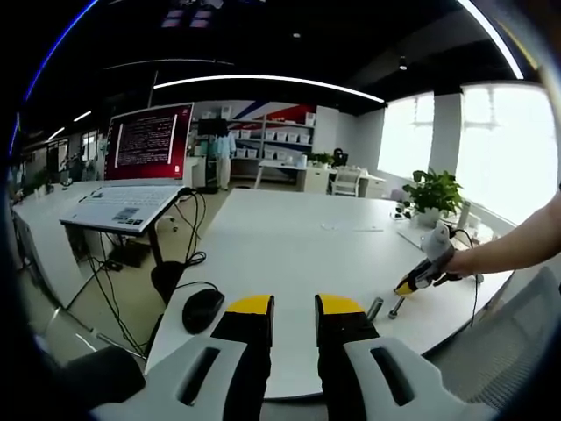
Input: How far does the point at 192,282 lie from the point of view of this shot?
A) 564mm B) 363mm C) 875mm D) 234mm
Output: B
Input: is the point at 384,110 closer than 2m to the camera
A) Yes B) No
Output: B
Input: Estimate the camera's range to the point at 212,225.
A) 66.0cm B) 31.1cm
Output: A
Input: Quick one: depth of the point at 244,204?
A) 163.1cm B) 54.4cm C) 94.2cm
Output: C
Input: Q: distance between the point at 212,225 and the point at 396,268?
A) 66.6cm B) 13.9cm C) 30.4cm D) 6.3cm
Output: A
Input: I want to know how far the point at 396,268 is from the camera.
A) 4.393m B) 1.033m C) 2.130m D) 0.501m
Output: D
